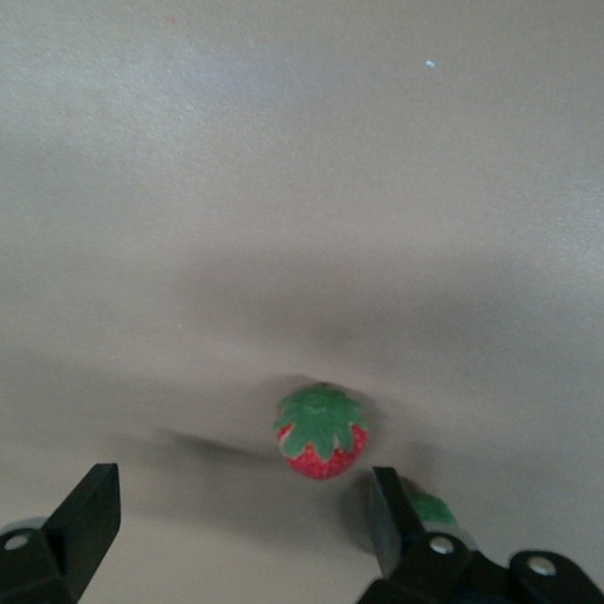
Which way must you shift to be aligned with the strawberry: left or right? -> Right
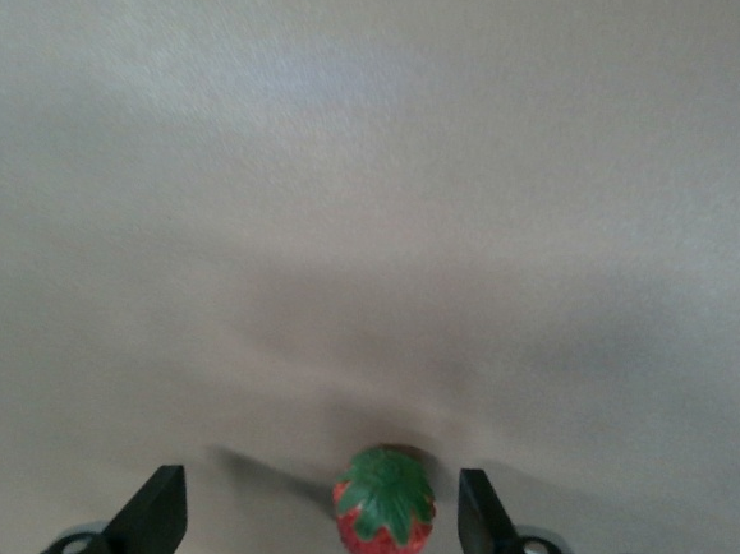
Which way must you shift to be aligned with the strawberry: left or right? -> Right
